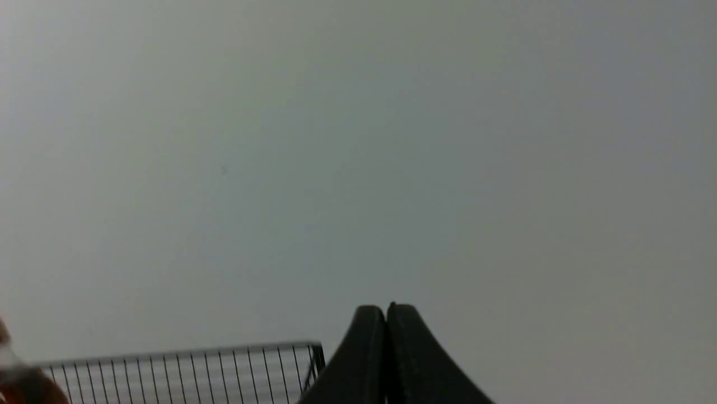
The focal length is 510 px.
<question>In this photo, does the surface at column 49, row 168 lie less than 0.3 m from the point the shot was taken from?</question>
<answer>No</answer>
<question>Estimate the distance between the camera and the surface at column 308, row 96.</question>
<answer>0.472 m</answer>
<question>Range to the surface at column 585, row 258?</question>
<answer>0.477 m</answer>
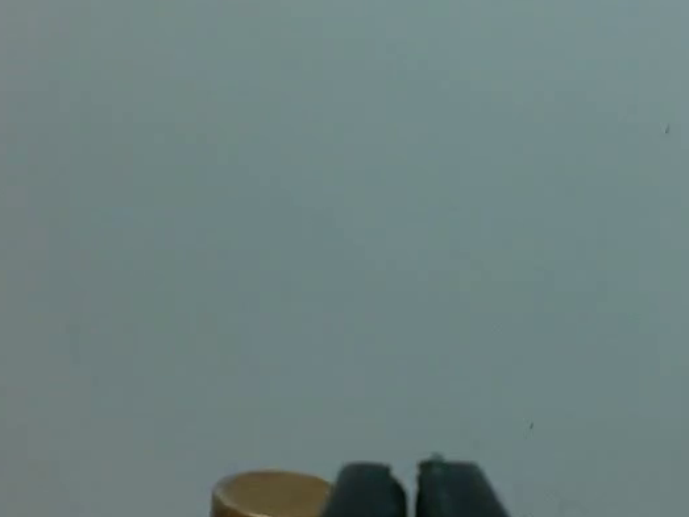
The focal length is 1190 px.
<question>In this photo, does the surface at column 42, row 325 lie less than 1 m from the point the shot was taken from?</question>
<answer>Yes</answer>
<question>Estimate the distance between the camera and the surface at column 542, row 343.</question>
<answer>0.516 m</answer>
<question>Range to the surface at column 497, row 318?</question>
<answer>0.514 m</answer>
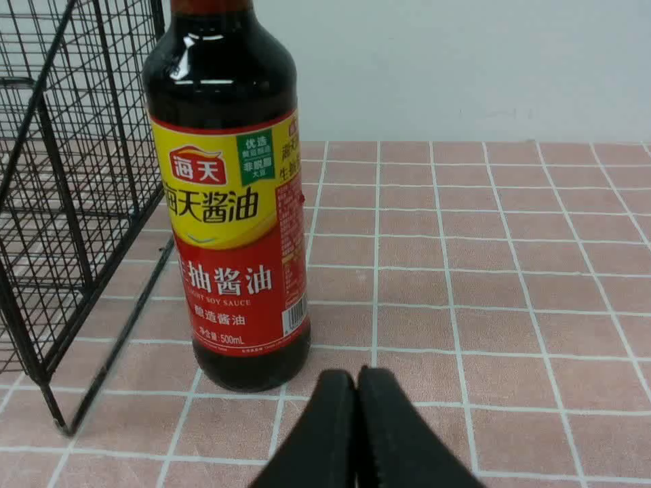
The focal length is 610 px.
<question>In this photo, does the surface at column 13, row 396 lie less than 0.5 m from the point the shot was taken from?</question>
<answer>Yes</answer>
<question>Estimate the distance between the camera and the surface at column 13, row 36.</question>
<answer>0.566 m</answer>
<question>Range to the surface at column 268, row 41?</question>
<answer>0.256 m</answer>
